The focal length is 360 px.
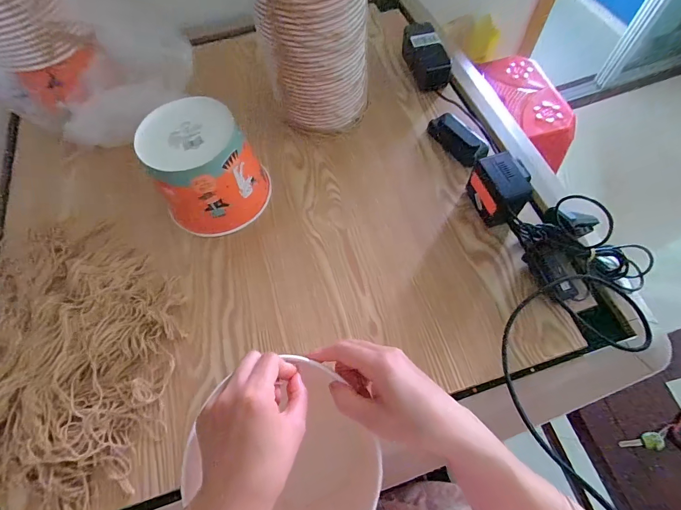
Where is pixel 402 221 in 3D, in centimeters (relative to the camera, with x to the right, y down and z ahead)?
(9.4, -5.2, 54.2)

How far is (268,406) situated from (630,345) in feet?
1.454

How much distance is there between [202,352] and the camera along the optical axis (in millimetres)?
464

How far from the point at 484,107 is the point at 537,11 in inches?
32.87

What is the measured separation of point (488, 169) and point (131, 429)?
558mm

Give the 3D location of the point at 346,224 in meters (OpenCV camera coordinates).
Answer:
(0.009, -0.046, 0.543)

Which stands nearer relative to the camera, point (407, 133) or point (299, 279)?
point (299, 279)

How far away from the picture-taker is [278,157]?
605 mm

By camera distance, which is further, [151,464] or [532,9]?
[532,9]

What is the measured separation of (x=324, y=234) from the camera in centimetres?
54.0

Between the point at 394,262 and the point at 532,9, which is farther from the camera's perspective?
the point at 532,9

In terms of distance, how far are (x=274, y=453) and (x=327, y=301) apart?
24.8 centimetres

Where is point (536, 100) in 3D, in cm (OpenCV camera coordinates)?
(50.2, -39.5, 91.2)

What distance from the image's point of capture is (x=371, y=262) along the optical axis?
51.1cm

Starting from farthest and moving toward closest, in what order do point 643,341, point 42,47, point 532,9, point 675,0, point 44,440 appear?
point 675,0 > point 532,9 > point 42,47 > point 643,341 > point 44,440

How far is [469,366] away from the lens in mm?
444

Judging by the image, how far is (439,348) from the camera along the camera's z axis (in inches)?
18.03

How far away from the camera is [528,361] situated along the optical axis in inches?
17.28

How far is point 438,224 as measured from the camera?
1.756 feet

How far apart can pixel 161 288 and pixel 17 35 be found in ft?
1.311

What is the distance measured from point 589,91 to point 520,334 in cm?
209.1

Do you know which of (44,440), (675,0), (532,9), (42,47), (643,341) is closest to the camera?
(44,440)

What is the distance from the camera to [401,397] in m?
0.280
